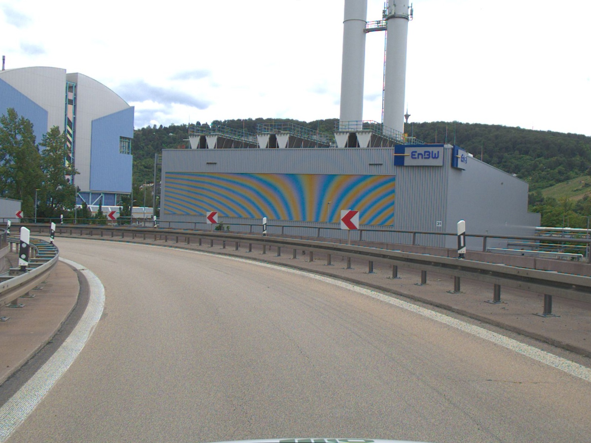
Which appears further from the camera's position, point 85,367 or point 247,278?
point 247,278

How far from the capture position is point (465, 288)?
11.5m

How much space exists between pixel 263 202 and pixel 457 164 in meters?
22.0

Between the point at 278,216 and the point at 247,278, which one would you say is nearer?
the point at 247,278

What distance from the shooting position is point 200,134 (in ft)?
244

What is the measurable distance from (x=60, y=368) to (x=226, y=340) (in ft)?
6.85

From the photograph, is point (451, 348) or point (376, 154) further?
point (376, 154)

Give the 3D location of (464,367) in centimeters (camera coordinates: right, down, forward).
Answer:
(168, 138, 591)

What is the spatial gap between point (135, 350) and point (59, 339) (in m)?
1.73

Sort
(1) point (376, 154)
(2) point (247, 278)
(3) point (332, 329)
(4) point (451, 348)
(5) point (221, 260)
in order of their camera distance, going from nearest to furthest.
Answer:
(4) point (451, 348)
(3) point (332, 329)
(2) point (247, 278)
(5) point (221, 260)
(1) point (376, 154)

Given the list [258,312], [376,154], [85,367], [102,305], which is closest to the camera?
[85,367]

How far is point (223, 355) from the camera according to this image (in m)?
6.78

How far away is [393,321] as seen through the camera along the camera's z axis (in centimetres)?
863

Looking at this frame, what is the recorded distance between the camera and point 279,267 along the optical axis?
58.4 feet

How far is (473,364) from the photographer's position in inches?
240

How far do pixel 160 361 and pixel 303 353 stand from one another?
1583 millimetres

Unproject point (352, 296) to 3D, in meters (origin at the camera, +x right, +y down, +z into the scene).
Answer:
(1.09, 1.36, 11.41)

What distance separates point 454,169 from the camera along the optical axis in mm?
59957

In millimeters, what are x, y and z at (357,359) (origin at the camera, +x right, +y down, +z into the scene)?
(671, 1421, 6439)

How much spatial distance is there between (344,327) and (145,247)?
23.4m

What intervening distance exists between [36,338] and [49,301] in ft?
11.4

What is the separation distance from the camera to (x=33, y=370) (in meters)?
6.27

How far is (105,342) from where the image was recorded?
7.62 metres
